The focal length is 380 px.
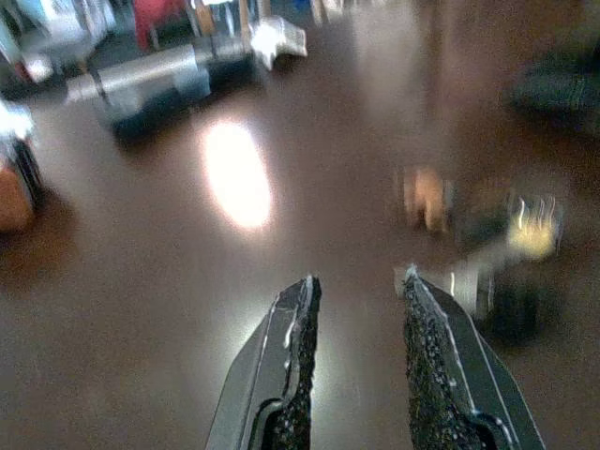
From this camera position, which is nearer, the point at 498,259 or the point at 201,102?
the point at 498,259

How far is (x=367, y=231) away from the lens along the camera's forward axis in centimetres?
22.4

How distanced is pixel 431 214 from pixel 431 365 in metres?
0.155

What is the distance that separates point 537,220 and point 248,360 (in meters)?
0.185

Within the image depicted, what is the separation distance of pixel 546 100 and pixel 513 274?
17.3 cm

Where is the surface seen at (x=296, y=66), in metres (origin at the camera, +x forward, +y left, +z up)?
(0.503, 0.009, 0.208)

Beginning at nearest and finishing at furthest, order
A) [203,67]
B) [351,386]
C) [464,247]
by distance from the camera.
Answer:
[351,386]
[464,247]
[203,67]

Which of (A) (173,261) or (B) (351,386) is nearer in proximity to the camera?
(B) (351,386)

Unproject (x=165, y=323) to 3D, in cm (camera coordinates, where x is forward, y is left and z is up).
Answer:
(20.6, 7.4, -5.4)

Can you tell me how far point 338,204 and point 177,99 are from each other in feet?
0.944

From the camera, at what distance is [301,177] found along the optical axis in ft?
0.942

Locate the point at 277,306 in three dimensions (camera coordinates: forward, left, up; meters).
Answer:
(0.089, 0.006, -0.019)

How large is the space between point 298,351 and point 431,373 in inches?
1.11

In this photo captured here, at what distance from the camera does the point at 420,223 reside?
21.9 centimetres

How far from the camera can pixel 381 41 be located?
499 mm

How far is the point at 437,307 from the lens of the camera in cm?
8.4

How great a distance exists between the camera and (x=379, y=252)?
209 millimetres

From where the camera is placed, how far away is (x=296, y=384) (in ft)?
0.224

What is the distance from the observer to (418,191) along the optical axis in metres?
0.239

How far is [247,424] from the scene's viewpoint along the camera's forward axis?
2.42 inches

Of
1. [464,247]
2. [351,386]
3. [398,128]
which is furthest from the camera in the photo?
[398,128]

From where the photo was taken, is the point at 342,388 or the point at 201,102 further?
the point at 201,102
